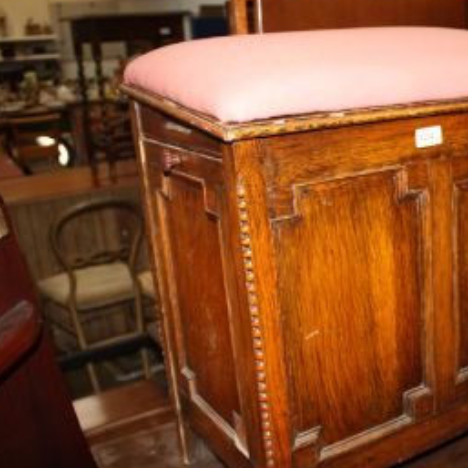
> For my lab report, what is the width of the recessed wooden panel at x=350, y=303? Report lengths in meters. Just the number.
0.16
> For this image, determine the depth of the oak purdonium stool at x=357, y=243. Report lengths in meters. Just the number.
1.23
> Give me the range from the camera to the oak panelled front at x=412, y=270. Report lengths in meters. Just the number.
1.28
> Along the viewing direction, how far away is the pink upholstered seat cushion at x=346, y=71? Report lengths in meters. Just the number.
1.16
